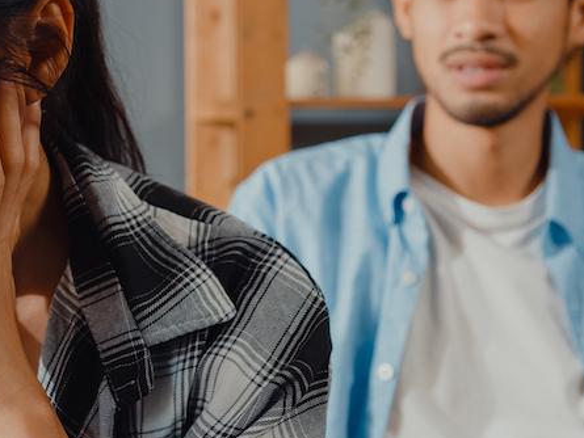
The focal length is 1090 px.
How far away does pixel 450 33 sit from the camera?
1.65 m

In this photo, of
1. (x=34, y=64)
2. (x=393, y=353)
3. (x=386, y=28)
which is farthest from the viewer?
(x=386, y=28)

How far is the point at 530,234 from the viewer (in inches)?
67.1

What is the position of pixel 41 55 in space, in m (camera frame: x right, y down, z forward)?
(-0.21, -0.14, 0.89)

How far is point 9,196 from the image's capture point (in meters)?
0.88

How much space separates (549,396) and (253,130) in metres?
1.11

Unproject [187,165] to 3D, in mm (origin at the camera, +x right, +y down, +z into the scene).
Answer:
(-281, -143, 2921)

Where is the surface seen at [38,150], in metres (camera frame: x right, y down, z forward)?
(-0.21, -0.06, 0.90)

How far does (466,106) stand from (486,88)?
0.04m

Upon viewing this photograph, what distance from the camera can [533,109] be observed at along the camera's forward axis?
1.71 metres

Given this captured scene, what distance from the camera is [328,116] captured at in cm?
313

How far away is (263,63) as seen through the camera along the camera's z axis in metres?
2.51

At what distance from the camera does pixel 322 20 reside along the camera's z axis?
3022 mm

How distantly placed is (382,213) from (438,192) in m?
0.11

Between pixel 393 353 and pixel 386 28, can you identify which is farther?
pixel 386 28

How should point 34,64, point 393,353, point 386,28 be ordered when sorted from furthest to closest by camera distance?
point 386,28 → point 393,353 → point 34,64

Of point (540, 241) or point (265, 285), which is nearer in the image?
point (265, 285)

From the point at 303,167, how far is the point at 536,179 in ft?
1.15

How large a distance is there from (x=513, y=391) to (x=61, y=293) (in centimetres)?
84

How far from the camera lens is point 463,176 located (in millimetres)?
1708

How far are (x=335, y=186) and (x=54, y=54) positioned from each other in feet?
2.81

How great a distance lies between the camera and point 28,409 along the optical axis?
32.5 inches
